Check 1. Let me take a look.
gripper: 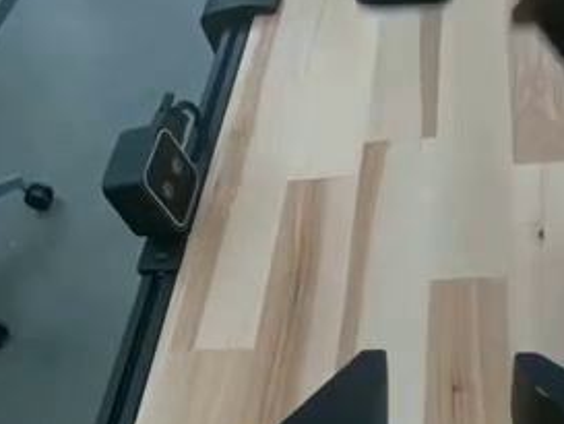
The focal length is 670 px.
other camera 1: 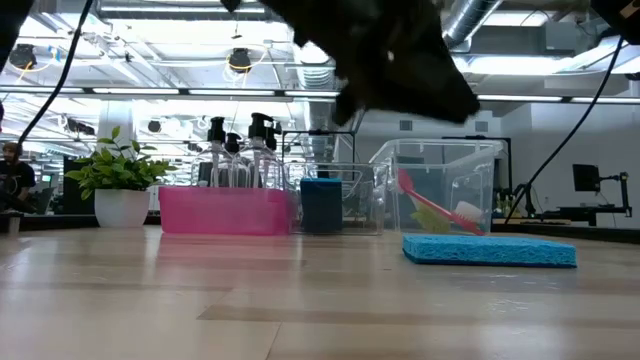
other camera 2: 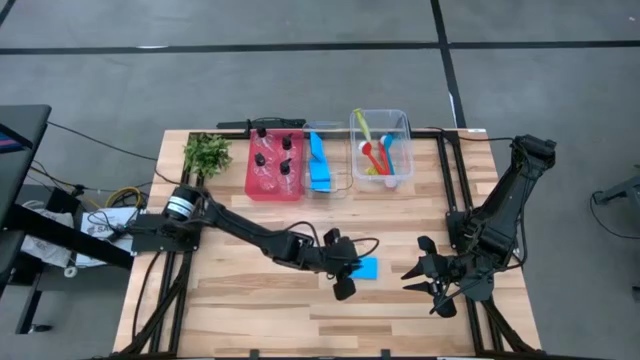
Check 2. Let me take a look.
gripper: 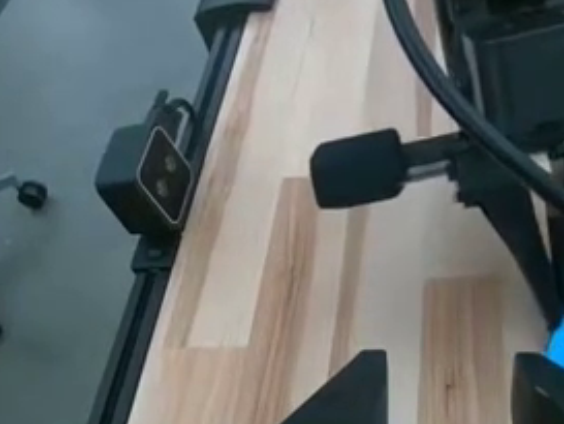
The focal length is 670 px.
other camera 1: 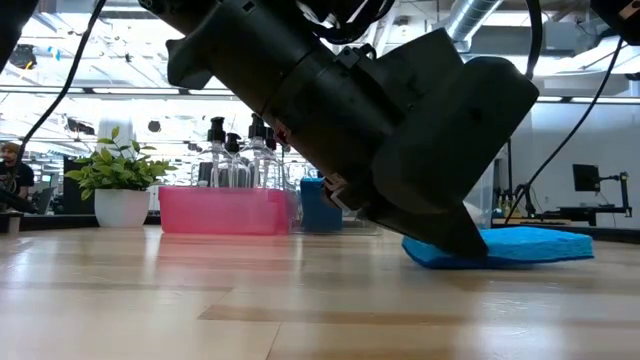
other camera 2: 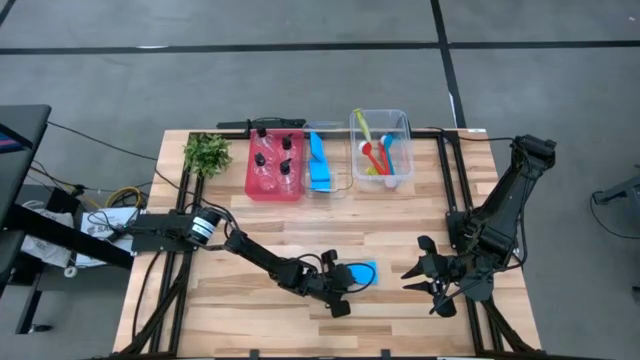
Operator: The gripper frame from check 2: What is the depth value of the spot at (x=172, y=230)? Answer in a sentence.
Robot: The range from the camera to the spot at (x=172, y=230) is 0.40 m.
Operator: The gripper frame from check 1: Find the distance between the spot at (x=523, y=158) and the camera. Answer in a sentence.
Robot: The spot at (x=523, y=158) sits 0.37 m from the camera.
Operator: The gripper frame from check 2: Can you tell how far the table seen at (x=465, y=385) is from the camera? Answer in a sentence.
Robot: From where the picture was taken, the table seen at (x=465, y=385) is about 0.30 m away.
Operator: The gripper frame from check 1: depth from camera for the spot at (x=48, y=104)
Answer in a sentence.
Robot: Looking through the camera, the spot at (x=48, y=104) is about 2.31 m away.
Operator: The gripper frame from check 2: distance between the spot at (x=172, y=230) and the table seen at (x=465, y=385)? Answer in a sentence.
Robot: Taking depth into account, the spot at (x=172, y=230) and the table seen at (x=465, y=385) are 0.19 m apart.
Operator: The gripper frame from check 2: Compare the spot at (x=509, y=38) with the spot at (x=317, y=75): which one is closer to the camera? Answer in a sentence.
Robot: Of the spot at (x=509, y=38) and the spot at (x=317, y=75), nearest the camera position is the spot at (x=509, y=38).
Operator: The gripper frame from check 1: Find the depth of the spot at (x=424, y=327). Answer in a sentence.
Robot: As far as I can tell, the spot at (x=424, y=327) is 0.32 m from the camera.
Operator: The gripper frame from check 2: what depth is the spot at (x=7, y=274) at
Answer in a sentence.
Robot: The estimated depth of the spot at (x=7, y=274) from the camera is 1.84 m.
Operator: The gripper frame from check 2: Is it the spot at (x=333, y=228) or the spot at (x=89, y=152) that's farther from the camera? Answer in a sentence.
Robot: Between the spot at (x=333, y=228) and the spot at (x=89, y=152), the more distant from the lens is the spot at (x=89, y=152).
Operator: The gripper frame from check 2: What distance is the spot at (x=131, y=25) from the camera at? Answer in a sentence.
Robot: The spot at (x=131, y=25) lies at roughly 2.45 m from the camera.
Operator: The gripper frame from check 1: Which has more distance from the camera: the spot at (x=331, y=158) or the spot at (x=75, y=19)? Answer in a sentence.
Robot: Given the spot at (x=75, y=19) and the spot at (x=331, y=158), the farther one from the lens is the spot at (x=75, y=19).
